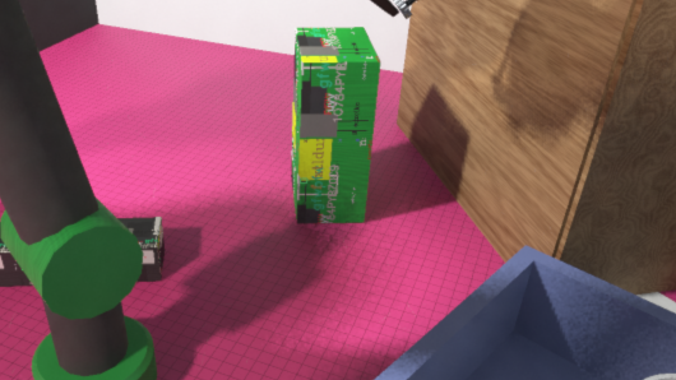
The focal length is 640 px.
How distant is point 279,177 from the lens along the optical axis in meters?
0.722

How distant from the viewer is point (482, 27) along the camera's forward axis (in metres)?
0.620

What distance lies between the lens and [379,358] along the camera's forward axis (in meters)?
0.500

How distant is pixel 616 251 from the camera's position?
552 millimetres

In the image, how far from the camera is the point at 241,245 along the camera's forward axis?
0.611 meters

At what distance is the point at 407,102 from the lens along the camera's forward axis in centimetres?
81.2

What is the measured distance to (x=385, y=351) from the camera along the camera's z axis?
1.665 feet
